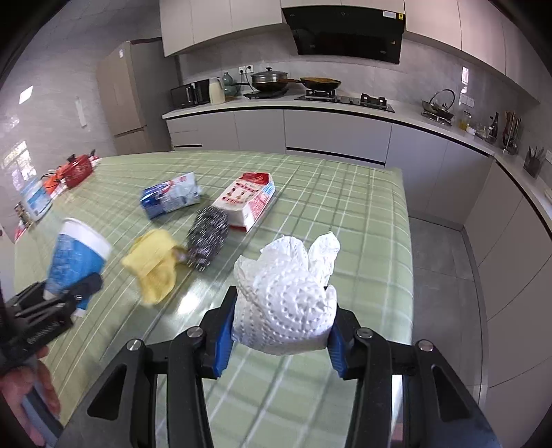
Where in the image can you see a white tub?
(34,201)

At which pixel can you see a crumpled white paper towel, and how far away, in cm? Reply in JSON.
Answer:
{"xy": [286, 296], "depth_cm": 8.4}

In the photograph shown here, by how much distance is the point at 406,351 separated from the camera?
6.6cm

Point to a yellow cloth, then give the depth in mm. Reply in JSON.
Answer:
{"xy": [153, 263], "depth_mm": 200}

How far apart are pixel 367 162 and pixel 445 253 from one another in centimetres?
91.4

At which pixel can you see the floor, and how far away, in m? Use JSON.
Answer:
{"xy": [445, 275], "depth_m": 1.098}

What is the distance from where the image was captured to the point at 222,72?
1.655 meters

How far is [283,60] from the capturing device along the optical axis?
55.32 inches

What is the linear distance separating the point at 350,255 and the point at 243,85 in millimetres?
2163

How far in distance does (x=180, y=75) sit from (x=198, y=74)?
25.2 cm

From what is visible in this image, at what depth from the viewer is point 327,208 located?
301 millimetres

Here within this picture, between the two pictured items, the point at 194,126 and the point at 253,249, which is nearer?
the point at 253,249

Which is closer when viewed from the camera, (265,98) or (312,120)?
(312,120)

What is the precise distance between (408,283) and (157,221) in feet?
1.231

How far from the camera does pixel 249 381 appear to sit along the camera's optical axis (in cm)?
14.8

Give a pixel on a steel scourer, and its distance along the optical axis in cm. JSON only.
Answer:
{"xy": [207, 238], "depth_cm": 22.9}

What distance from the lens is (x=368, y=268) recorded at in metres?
0.222

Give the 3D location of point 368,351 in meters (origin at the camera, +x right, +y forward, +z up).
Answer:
(0.033, 0.063, -0.041)

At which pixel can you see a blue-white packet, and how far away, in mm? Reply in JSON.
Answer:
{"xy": [168, 200], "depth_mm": 302}

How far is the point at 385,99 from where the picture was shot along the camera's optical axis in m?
1.188

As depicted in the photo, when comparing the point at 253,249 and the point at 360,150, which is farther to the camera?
the point at 360,150

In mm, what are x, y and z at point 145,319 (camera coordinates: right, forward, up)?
(-147, 189, -91)

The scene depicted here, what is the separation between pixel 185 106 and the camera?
5.466ft
